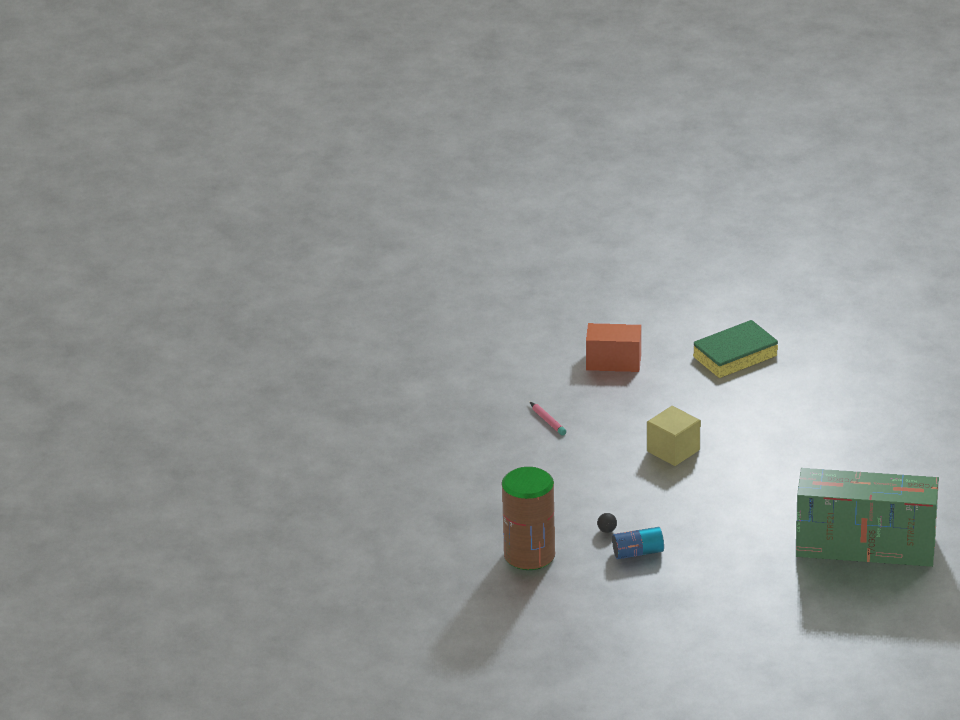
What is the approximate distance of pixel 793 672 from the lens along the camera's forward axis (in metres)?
4.45

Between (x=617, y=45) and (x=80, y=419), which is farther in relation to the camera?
(x=617, y=45)

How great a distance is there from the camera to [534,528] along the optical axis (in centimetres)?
459.4

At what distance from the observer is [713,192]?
5.37m

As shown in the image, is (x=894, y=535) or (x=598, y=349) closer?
(x=894, y=535)

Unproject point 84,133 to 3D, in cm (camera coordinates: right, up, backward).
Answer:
(-60.6, 34.7, -556.3)

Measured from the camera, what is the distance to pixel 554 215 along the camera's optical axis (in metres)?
5.33

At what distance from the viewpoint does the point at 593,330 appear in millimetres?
4992

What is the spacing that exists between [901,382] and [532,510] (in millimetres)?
655

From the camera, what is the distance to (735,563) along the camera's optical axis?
4.64 m

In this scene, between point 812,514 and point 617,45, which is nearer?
point 812,514

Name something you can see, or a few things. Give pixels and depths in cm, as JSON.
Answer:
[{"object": "ball", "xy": [607, 522], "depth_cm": 467.9}, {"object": "pen", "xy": [548, 418], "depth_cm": 489.4}]

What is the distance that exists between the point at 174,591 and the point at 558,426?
0.59 metres

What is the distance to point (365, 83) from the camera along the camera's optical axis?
18.586 feet

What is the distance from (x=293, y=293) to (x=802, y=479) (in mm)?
916

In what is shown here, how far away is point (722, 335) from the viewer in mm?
5016

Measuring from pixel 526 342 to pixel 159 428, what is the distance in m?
0.53

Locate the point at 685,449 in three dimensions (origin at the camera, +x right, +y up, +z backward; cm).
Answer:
(27.2, -11.9, -481.2)
